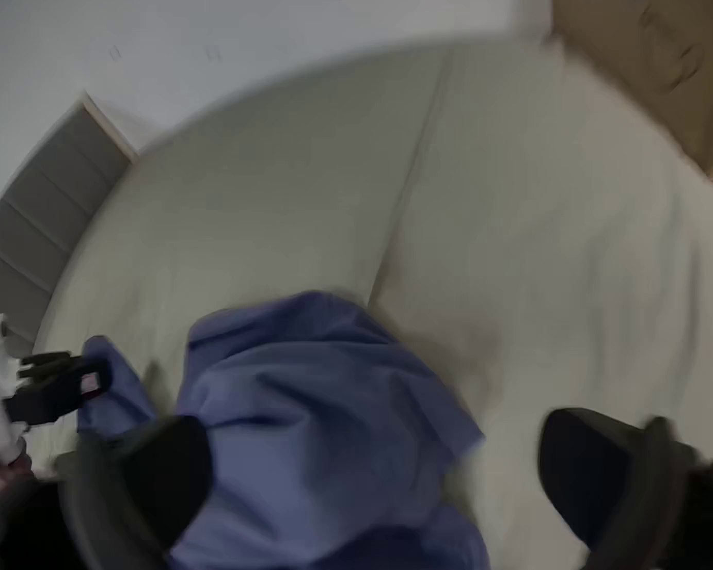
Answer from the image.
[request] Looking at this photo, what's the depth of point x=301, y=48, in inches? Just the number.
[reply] 23.9
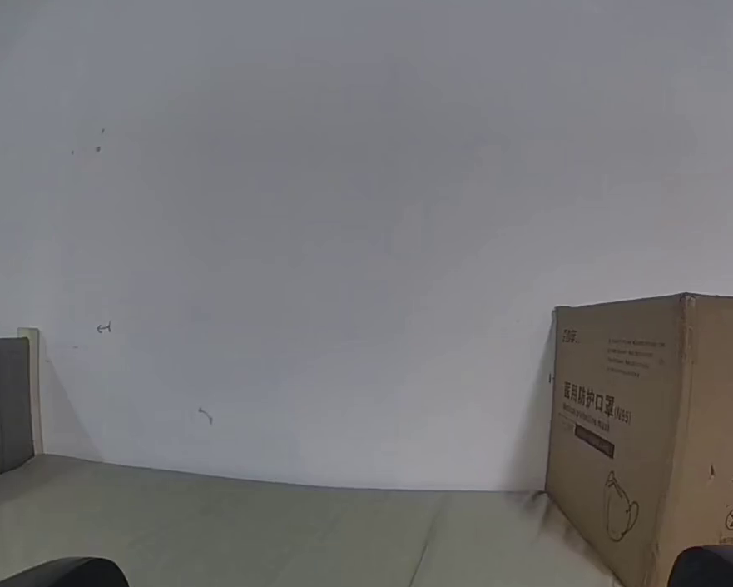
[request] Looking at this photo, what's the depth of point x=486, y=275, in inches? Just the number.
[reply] 47.1
